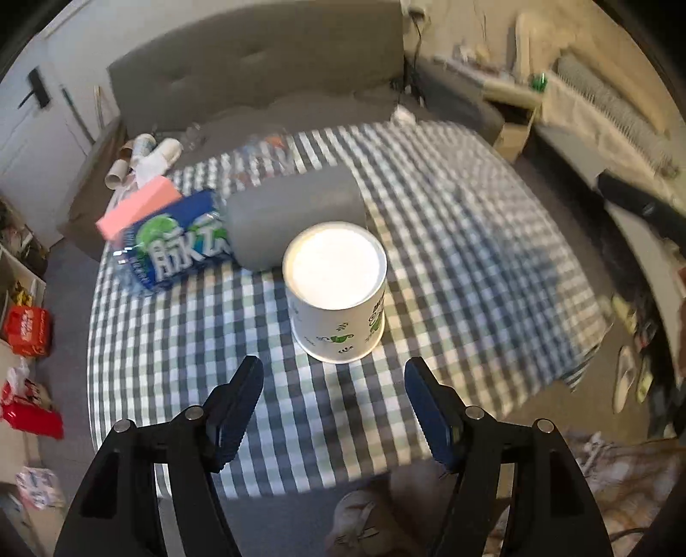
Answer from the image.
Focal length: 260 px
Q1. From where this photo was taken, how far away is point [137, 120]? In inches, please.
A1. About 25.6 in from the camera.

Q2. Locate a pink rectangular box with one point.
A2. [137, 205]

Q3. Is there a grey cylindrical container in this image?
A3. yep

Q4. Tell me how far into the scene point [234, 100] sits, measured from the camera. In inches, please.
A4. I'd estimate 29.5 in.

